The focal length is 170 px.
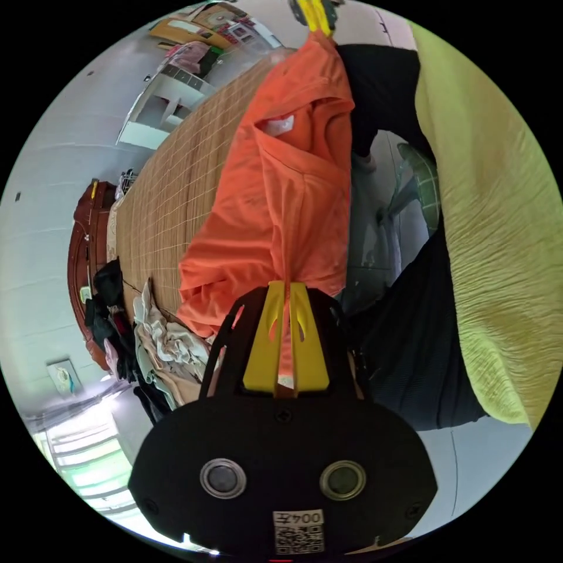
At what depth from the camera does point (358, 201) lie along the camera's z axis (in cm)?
84.7

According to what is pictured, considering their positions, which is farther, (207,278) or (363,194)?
(363,194)

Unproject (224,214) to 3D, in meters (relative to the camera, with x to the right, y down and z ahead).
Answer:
(-0.116, -0.142, 0.298)

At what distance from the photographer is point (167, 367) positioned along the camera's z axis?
606 mm

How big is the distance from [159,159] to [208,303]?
3.105 feet

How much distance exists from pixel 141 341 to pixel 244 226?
88.7 cm

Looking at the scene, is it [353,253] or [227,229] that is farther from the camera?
[353,253]

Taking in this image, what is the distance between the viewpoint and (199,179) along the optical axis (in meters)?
0.429

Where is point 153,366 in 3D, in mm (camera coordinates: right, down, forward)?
(-595, 365, 560)

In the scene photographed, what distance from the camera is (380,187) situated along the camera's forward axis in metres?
0.765

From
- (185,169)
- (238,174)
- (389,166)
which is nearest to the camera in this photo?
(238,174)

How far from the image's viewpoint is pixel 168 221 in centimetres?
53.8

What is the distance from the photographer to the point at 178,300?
0.560m

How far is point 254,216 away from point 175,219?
443 millimetres

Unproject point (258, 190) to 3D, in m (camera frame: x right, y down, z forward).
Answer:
(-0.042, -0.164, 0.253)

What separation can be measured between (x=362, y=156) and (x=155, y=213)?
1131mm

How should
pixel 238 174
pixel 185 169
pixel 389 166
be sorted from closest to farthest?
pixel 238 174 < pixel 185 169 < pixel 389 166

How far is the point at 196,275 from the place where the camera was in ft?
1.055

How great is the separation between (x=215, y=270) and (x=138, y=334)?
2.731ft

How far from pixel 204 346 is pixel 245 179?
440 millimetres

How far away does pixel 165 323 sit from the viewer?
2.063 feet

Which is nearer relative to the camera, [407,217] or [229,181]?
[229,181]

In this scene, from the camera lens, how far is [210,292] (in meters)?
0.335
